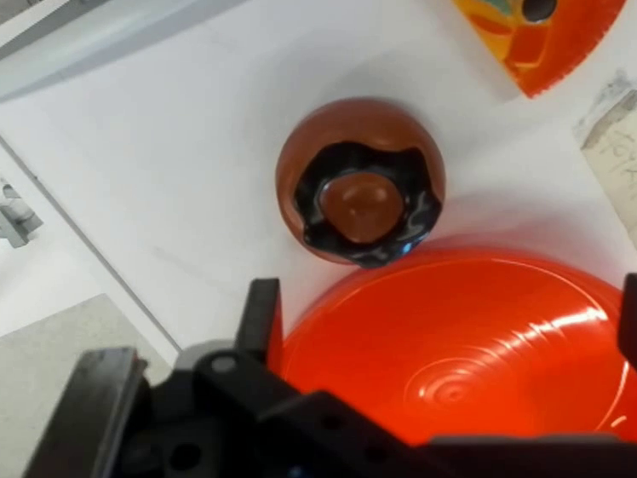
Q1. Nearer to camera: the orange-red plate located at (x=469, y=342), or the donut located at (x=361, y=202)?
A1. The donut is closer.

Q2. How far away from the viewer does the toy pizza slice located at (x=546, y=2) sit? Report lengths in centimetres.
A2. The toy pizza slice located at (x=546, y=2) sits about 18.2 cm away.

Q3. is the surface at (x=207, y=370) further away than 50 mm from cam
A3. yes

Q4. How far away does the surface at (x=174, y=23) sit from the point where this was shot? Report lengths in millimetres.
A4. That's 206 mm.

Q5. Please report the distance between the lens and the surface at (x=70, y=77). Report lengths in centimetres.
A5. It's 21.9 cm away.

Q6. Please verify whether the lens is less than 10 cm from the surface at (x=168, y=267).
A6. no

